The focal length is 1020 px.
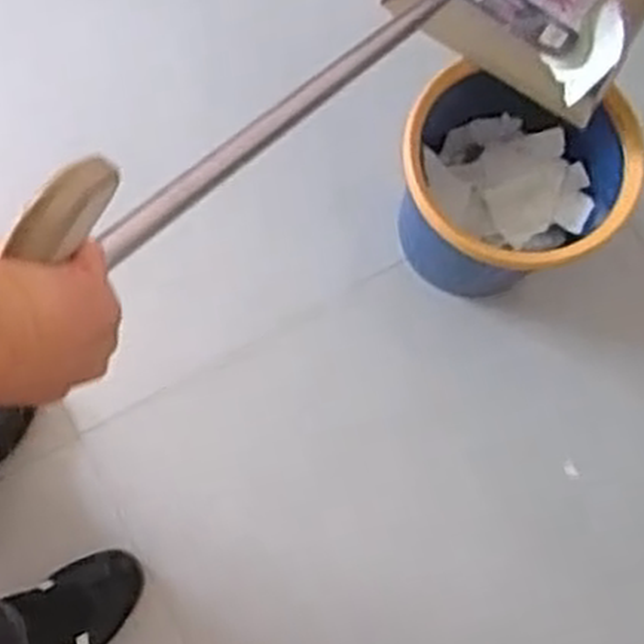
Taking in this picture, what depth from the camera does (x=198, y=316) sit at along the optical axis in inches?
55.74

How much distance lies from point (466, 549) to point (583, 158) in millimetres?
518

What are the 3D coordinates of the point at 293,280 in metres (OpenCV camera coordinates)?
(-0.041, -0.058, 1.433)

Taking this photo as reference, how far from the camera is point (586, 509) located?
1.355 m

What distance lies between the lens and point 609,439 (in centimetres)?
136.8

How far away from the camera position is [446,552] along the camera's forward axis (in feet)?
4.475

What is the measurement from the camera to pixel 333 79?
0.686 meters

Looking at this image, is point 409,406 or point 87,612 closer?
point 87,612

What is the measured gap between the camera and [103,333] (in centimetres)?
43.4

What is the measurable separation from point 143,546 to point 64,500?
0.400 feet

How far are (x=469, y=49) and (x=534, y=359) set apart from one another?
0.435m

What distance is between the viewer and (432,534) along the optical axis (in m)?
1.372

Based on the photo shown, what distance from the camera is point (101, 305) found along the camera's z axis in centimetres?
42.3

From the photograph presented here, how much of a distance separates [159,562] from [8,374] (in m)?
0.978

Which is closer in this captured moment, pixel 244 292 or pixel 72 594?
pixel 72 594

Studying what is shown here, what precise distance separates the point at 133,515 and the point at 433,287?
0.514 metres

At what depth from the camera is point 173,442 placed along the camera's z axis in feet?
4.529

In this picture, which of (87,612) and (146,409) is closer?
(87,612)

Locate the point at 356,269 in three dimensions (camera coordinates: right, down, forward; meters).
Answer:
(0.046, -0.072, 1.434)

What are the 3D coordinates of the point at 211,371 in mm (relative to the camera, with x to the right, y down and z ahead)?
(-153, 68, 1407)

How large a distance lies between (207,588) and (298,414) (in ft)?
0.863
